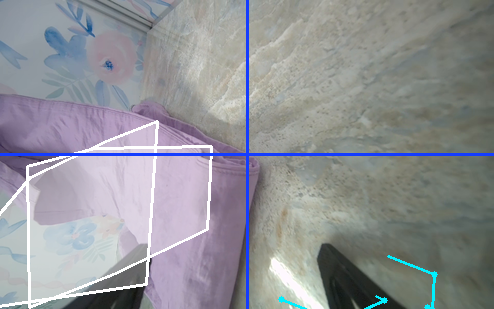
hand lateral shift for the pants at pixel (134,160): Left: 0.16m
